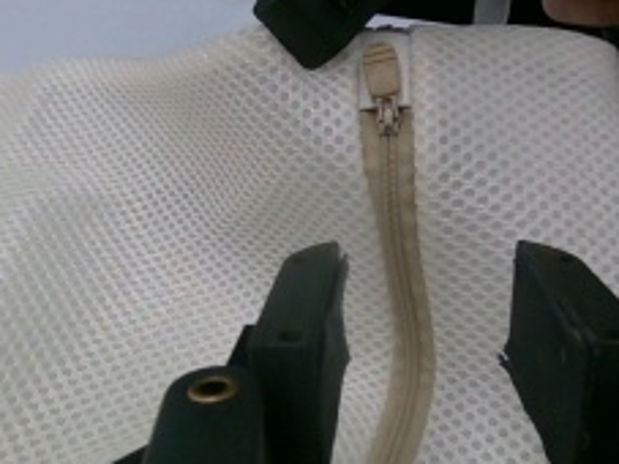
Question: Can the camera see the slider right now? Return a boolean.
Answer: true

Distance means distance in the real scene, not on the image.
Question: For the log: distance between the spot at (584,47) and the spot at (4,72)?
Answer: around 273 mm

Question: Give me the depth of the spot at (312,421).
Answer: around 73 mm

